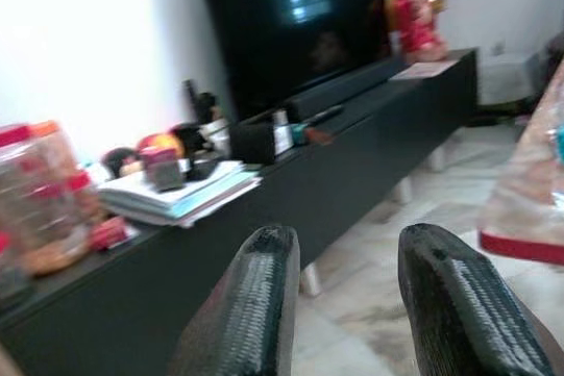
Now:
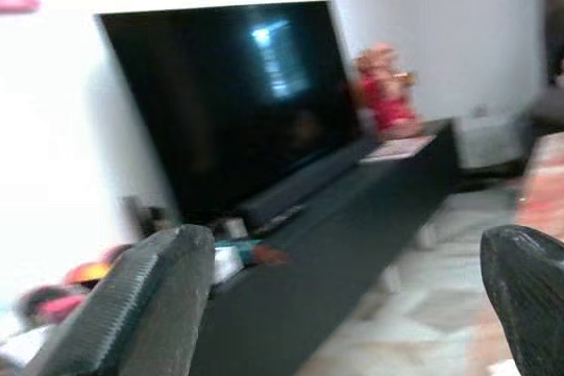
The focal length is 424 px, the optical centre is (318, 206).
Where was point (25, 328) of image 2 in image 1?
[114, 177]
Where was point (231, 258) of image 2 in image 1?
[285, 136]
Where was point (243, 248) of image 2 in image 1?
[294, 129]
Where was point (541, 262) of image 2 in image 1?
on the gripper
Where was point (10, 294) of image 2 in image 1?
[95, 151]
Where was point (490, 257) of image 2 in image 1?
on the gripper
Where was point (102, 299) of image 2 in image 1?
on the gripper
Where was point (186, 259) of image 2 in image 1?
on the gripper
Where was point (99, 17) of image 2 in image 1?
out of view
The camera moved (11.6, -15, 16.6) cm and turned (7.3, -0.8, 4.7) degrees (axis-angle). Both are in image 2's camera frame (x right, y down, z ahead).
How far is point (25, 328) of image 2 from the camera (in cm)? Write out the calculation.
Match in image 1: (114, 177)
Lens distortion: small
Corrected for the turn = (114, 177) rotated by (-7.3, 0.8, -4.7) degrees = (121, 248)
Shift in x = 121 − 25 = 96 px
Pixels from centre = 121 − 318 = -197 px
Depth = (focal length × move right − pixels from centre × move ahead) / shift = (424 × 11.6 − (-197) × 16.6) / 96 = (4918.4 − (-3270.2)) / 96 = 8188.6 / 96 = 85.3 cm
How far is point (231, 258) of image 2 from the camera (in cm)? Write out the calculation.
Match in image 1: (285, 136)
Lens distortion: small
Corrected for the turn = (285, 136) rotated by (-7.3, 0.8, -4.7) degrees = (288, 193)
Shift in y = 193 − 258 = -65 px
Pixels from centre = 193 − 206 = -13 px
Depth = (focal length × move down − pixels from centre × move ahead) / shift = (424 × (-15) − (-13) × 16.6) / (-65) = (-6360 − (-215.8)) / (-65) = -6144.2 / (-65) = 94.5 cm
